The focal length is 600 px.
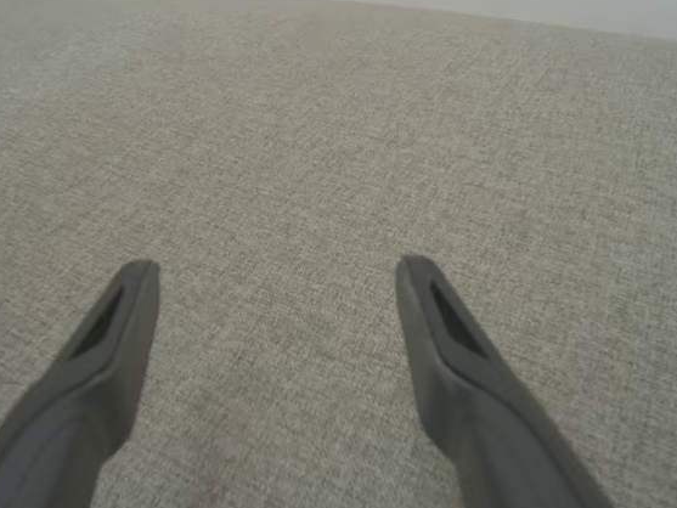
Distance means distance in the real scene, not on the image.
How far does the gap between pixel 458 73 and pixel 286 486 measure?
0.189 metres

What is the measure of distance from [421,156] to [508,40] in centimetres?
10.2

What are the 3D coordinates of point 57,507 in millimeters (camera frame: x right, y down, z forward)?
(-33, 30, 67)

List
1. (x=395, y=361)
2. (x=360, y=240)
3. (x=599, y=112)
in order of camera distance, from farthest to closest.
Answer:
1. (x=599, y=112)
2. (x=360, y=240)
3. (x=395, y=361)

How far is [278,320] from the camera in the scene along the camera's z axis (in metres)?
0.155

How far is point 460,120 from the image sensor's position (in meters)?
0.222

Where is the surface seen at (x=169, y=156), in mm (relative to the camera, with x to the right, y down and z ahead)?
(-61, -35, 213)

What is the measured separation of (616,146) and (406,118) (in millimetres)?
72

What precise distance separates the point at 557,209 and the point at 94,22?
0.261 m

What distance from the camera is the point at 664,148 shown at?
0.203 m

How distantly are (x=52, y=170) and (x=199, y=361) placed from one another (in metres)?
0.109

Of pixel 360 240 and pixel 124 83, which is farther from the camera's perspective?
pixel 124 83

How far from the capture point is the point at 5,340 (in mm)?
155

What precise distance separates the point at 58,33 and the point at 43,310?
0.201 metres

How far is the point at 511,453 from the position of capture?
0.242ft

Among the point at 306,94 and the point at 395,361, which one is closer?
the point at 395,361

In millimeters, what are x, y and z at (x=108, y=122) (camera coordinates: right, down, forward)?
(-91, -52, 232)

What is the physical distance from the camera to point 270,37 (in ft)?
0.945

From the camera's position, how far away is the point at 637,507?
116 mm

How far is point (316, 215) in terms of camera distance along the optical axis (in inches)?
7.29

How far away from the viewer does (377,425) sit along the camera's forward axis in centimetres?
13.1

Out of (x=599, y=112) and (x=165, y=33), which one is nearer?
(x=599, y=112)

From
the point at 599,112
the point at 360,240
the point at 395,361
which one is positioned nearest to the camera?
the point at 395,361
